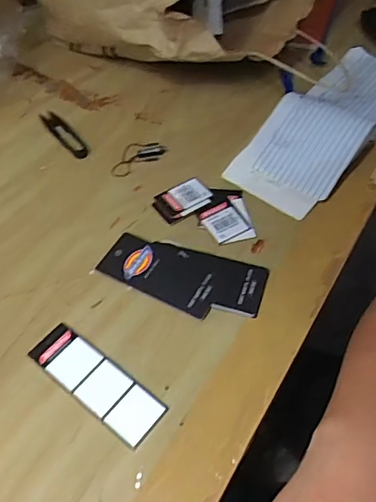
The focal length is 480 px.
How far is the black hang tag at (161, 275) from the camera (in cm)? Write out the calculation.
Opposite edges: (103, 257), (211, 308)
True size ~ 10.6 cm
Size in pixels = sqrt((211 - 103)**2 + (308 - 257)**2) = 119 px
Depth = focal length * true size / size in pixels = 480 * 10.6 / 119 = 42.8 cm
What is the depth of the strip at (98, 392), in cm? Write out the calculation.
Opposite edges: (46, 335), (152, 430)
True size ~ 11.0 cm
Size in pixels = sqrt((152 - 46)**2 + (430 - 335)**2) = 142 px
Depth = focal length * true size / size in pixels = 480 * 11.0 / 142 = 37.2 cm
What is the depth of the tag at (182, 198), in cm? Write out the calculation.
Opposite edges: (158, 213), (207, 186)
True size ~ 5.6 cm
Size in pixels = sqrt((207 - 158)**2 + (213 - 186)**2) = 56 px
Depth = focal length * true size / size in pixels = 480 * 5.6 / 56 = 48.0 cm
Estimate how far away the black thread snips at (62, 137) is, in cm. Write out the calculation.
Opposite edges: (46, 114), (86, 157)
True size ~ 6.6 cm
Size in pixels = sqrt((86 - 46)**2 + (157 - 114)**2) = 59 px
Depth = focal length * true size / size in pixels = 480 * 6.6 / 59 = 53.7 cm
